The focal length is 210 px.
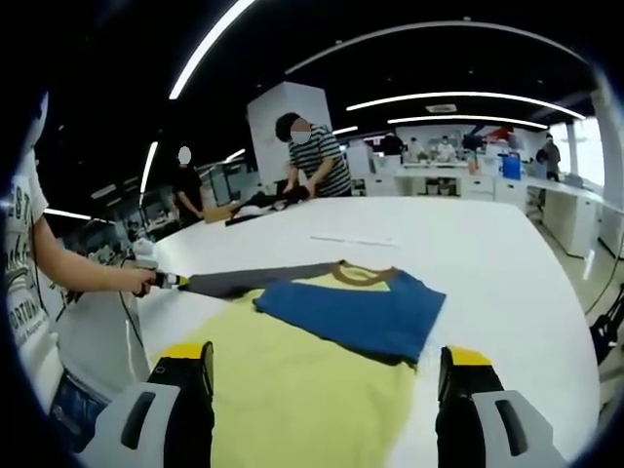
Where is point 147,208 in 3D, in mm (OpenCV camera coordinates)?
(-4174, -1053, 3554)

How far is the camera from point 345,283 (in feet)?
1.26

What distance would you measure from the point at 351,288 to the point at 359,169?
240.8 centimetres

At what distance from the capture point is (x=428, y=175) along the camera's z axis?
6.883 ft

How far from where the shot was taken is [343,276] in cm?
40.9

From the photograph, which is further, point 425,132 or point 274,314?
point 425,132

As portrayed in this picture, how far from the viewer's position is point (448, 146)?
4369 millimetres

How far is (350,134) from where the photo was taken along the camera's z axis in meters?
5.04

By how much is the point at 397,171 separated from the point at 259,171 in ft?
7.47

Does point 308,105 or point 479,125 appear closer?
point 308,105

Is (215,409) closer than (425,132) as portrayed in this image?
Yes

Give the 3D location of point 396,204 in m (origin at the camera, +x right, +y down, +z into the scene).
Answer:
(0.337, -0.218, 0.884)

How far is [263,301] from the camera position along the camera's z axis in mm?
363

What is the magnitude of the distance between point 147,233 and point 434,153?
7.50 m

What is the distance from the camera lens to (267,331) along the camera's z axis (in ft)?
0.98

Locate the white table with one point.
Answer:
(507,253)

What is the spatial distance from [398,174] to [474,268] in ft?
7.32

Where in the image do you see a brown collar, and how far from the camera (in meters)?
(363, 274), 0.400 meters

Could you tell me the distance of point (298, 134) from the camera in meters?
1.34

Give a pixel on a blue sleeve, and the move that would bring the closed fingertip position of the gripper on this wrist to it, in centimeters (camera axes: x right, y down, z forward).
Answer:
[351, 315], offset (3.2, 4.0, 17.1)
